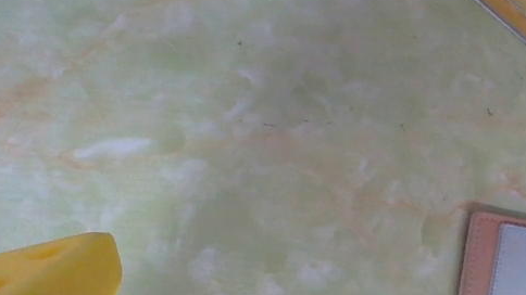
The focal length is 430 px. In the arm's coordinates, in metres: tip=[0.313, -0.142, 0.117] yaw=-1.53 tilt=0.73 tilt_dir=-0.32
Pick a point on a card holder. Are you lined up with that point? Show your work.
Card holder: at (510, 292)
Where the gripper would land if lowered straight down: (260, 196)
Offset right in the picture ≈ 0.133 m
Offset up in the picture ≈ -0.050 m
Picture right, in the arm's axes = (cos(yaw), sin(yaw)) = (cos(-1.53), sin(-1.53)) = (0.041, -0.999)
Picture up, in the arm's axes = (-sin(yaw), cos(yaw)) = (0.999, 0.041)
Move = offset right · picture right + offset up · picture up = 0.133 · (0.041, -0.999) + (-0.050) · (0.999, 0.041) = (-0.044, -0.135) m
Target = tip + move = (0.313, -0.142) + (-0.044, -0.135) = (0.269, -0.277) m
Length of the move = √((-0.044)² + (-0.135)²) = 0.142 m
Lined up (within 0.02 m)? 0.142 ≥ 0.02, so no
